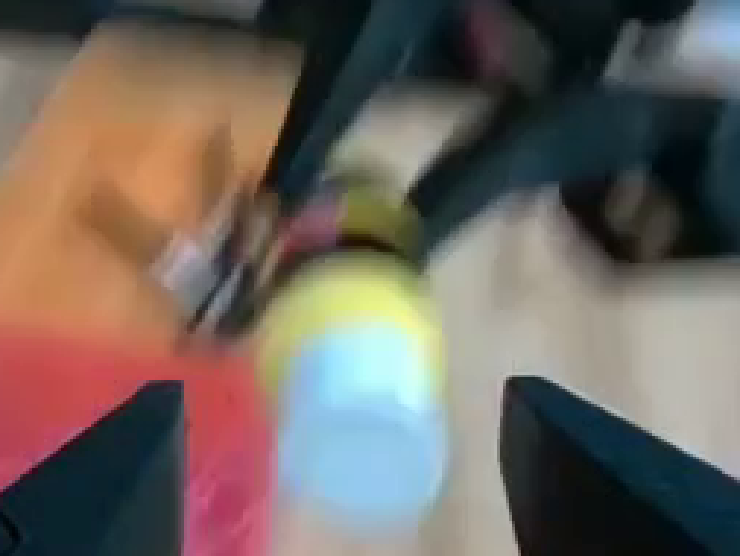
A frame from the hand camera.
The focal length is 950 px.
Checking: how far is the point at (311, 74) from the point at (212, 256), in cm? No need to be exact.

About 37 cm, straight-line.

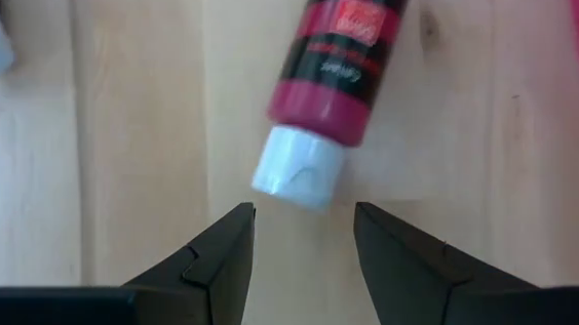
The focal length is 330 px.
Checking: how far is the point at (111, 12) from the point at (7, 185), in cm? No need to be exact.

About 8 cm, straight-line.

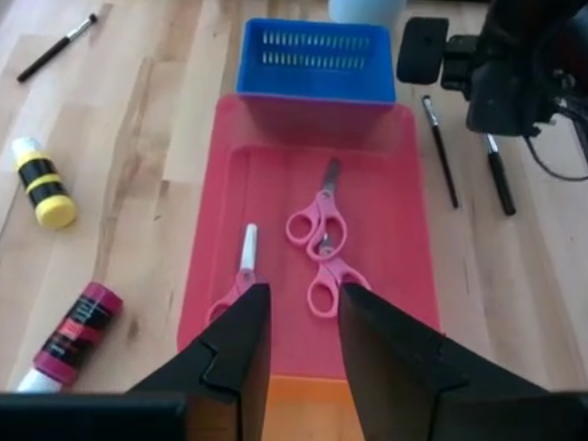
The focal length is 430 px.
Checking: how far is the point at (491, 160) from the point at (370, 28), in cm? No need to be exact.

About 19 cm, straight-line.

